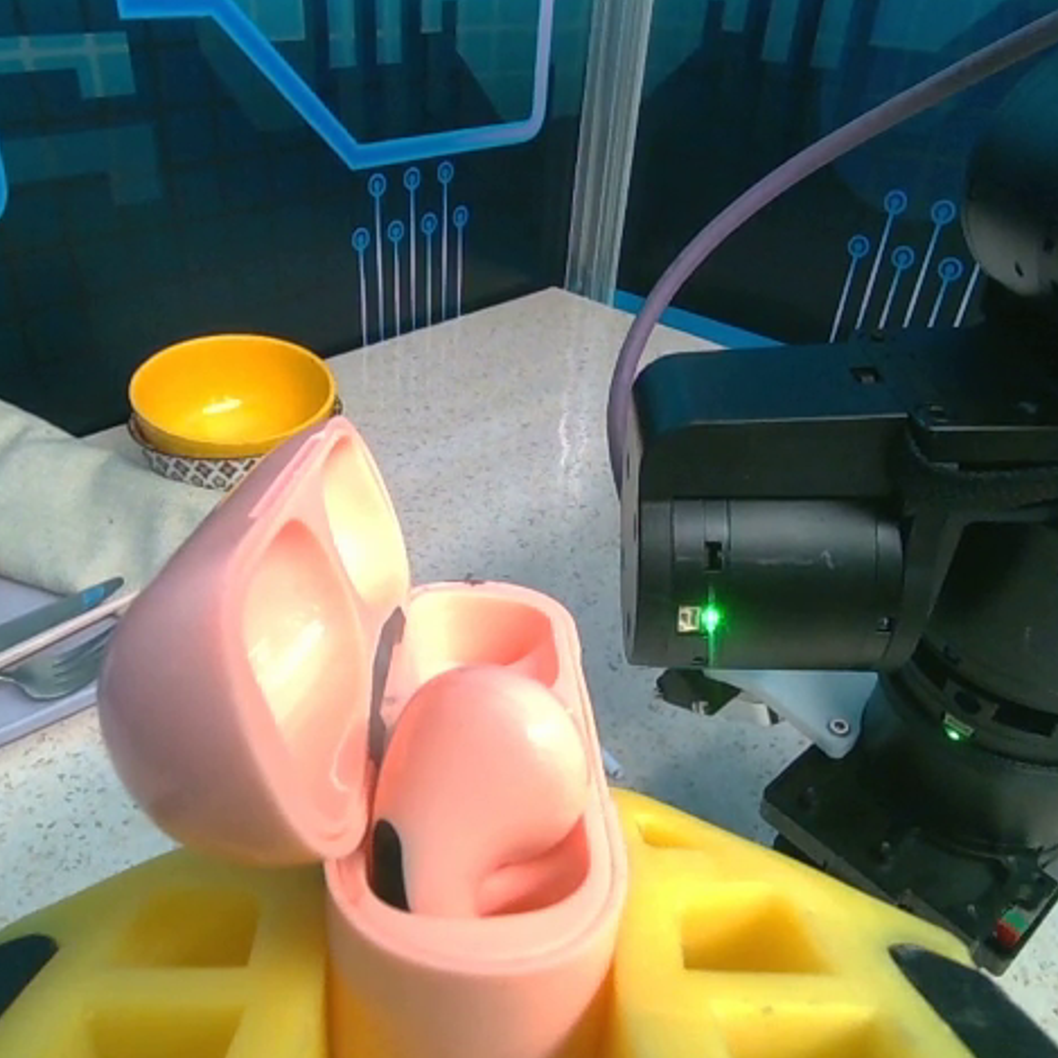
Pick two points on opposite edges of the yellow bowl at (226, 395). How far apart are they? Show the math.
Physical span ≈ 11.2 cm
Opposite edges: (129, 395), (334, 395)
Span in the image = 334 − 129 = 205 px
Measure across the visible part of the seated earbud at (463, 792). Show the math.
Physical span ≈ 1.4 cm
Opposite edges: (383, 767), (574, 827)
Span in the image = √((574 − 383)² + (827 − 767)²) = 200 px
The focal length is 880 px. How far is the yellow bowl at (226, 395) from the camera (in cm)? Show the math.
Depth = focal length × physical span ÷ span in the image = 880 × 11.2 ÷ 205 = 48.1 cm
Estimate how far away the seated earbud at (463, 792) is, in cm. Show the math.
Depth = focal length × physical span ÷ span in the image = 880 × 1.4 ÷ 200 = 6.2 cm
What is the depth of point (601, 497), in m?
0.548
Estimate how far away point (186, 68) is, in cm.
54.9
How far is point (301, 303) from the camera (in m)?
0.684
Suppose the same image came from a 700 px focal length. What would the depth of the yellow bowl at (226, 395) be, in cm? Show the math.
Depth = focal length × physical span ÷ span in the image = 700 × 11.2 ÷ 205 = 38.2 cm
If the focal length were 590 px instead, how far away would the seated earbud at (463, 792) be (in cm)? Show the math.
Depth = focal length × physical span ÷ span in the image = 590 × 1.4 ÷ 200 = 4.1 cm
